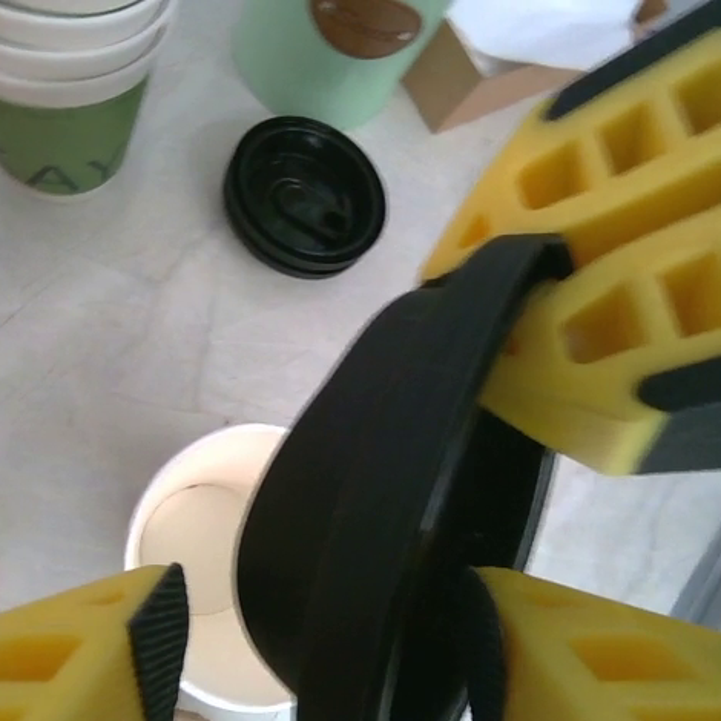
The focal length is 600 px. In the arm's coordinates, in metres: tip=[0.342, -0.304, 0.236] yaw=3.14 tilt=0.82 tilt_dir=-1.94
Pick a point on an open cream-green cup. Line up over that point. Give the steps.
Open cream-green cup: at (197, 514)
Where the gripper would land: (157, 567)
Offset right in the picture ≈ 0.017 m
Offset up in the picture ≈ 0.024 m
Picture right, in the arm's axes = (cos(yaw), sin(yaw)) = (cos(3.14), sin(3.14)) = (-1.000, 0.002)
Picture up, in the arm's axes = (-sin(yaw), cos(yaw)) = (-0.002, -1.000)
Move = offset right * picture right + offset up * picture up = 0.017 * (-1.000, 0.002) + 0.024 * (-0.002, -1.000) = (-0.017, -0.024) m
New position = tip + move = (0.342, -0.304) + (-0.017, -0.024) = (0.325, -0.328) m
Distance to move = sqrt((-0.017)^2 + (-0.024)^2) = 0.029 m
Already lined up (within 0.02 m)? 0.029 >= 0.02, so no
